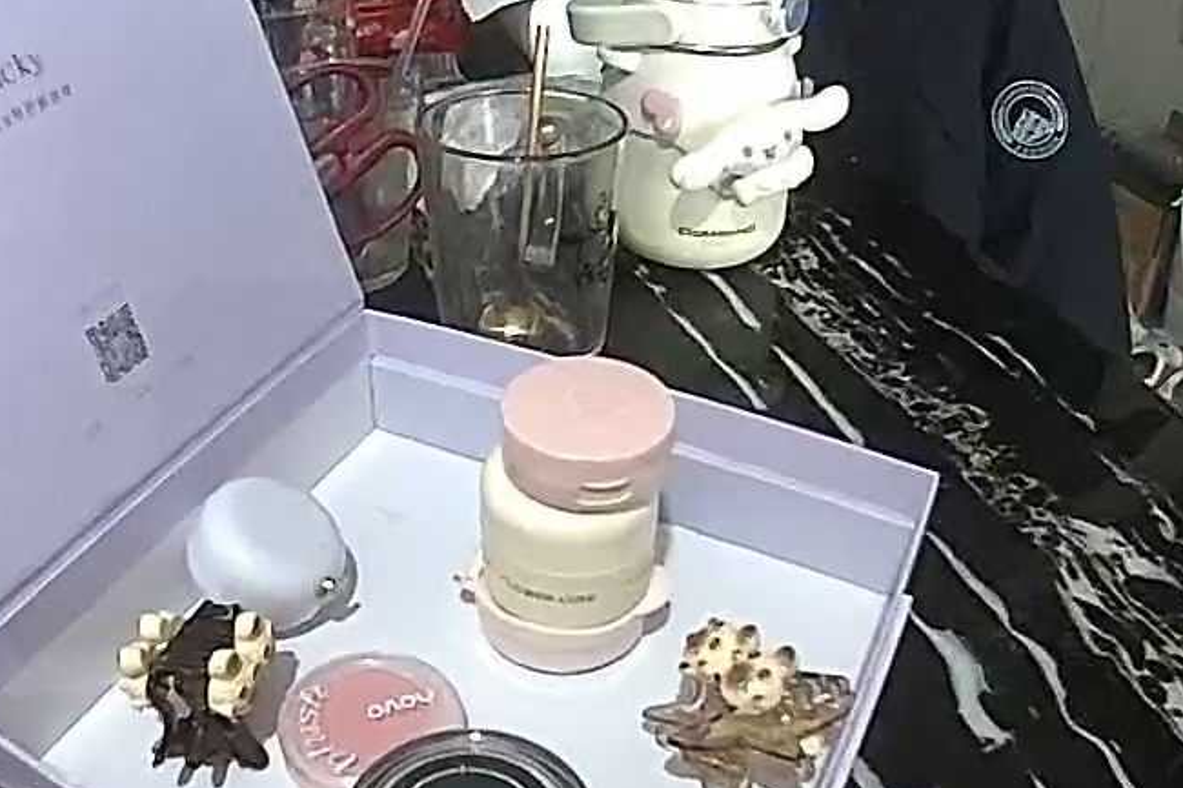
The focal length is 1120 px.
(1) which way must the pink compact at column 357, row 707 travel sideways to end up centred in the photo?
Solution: right
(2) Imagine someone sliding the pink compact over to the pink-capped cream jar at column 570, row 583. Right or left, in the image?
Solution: right
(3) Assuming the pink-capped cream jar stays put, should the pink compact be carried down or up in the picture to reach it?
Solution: up
